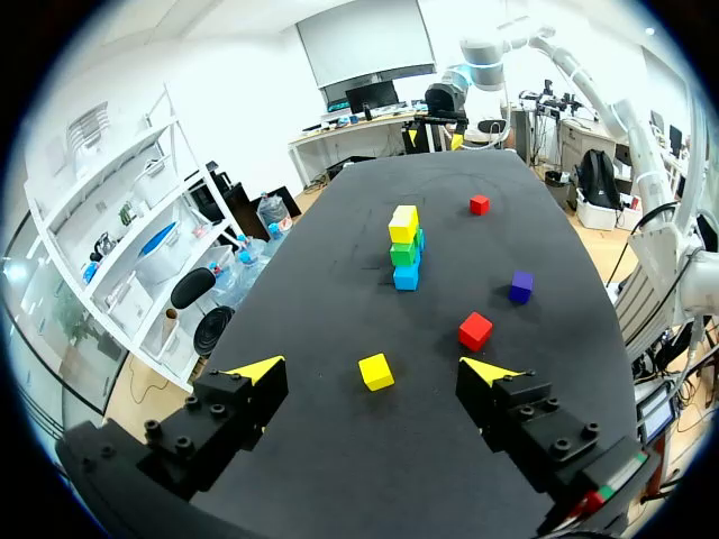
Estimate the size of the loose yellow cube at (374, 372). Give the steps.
Physical size ≈ 3.2 cm
Opposite edges: (362, 378), (389, 367)
Size in pixels = √((389 - 362)² + (378 - 367)²) = 29 px
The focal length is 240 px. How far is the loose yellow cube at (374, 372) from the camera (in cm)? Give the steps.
Depth = focal length · physical size / size in pixels = 240 · 3.2 / 29 = 26.5 cm
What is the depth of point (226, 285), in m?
1.211
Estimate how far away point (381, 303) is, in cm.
35.6
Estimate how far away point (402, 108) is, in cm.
231.4
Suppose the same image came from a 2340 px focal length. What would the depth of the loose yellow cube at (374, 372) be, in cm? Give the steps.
Depth = focal length · physical size / size in pixels = 2340 · 3.2 / 29 = 258.2 cm
